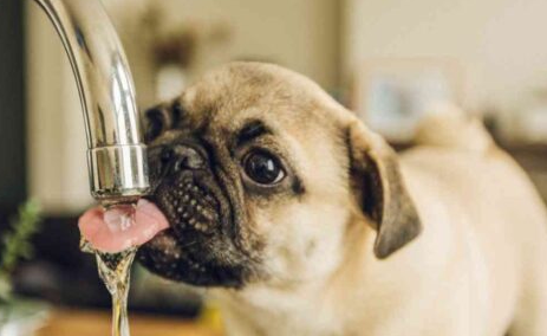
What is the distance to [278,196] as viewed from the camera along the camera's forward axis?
51 cm

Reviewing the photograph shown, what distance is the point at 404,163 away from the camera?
0.59 m

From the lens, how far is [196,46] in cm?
330

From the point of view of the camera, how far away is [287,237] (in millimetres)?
537

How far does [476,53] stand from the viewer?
286 centimetres

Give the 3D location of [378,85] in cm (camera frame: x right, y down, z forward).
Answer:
(26, -20, 179)

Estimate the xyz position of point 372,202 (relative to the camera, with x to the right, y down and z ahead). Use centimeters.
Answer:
(7, 2, 50)

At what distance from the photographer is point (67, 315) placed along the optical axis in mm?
1185

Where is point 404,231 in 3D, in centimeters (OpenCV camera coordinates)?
(8, 4, 44)

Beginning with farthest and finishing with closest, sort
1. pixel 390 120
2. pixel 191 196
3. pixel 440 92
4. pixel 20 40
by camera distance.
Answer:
pixel 20 40 → pixel 440 92 → pixel 390 120 → pixel 191 196

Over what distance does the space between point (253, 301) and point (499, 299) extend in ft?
0.60

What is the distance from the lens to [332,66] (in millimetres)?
3272

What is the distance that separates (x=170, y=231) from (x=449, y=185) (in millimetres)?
253

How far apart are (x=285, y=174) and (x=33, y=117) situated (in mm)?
2649

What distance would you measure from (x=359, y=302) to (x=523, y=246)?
0.49 feet

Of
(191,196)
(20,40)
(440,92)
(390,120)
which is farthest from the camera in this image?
(20,40)

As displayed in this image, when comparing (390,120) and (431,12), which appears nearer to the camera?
(390,120)

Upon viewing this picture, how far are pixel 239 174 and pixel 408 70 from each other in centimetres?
259

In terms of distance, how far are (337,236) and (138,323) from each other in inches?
25.3

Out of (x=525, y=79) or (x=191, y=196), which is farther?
(x=525, y=79)

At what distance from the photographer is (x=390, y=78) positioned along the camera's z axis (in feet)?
7.65

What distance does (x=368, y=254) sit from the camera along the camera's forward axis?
52 cm

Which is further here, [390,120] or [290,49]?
[290,49]
